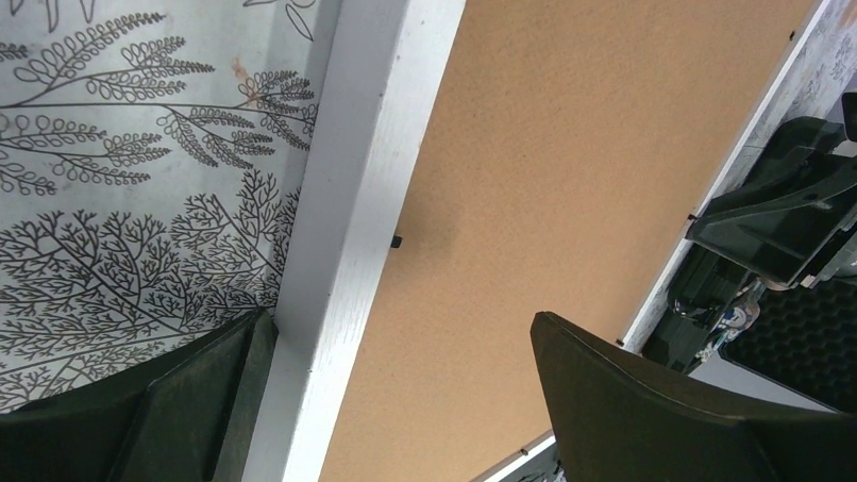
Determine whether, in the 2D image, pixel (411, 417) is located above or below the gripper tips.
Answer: Pixel (411, 417) appears below the gripper tips in the 2D image.
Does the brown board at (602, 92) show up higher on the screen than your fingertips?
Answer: Yes.
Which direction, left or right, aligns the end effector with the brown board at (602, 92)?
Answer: It's right for the brown board at (602, 92).
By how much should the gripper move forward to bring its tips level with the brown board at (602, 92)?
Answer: Approximately 9.8 cm.
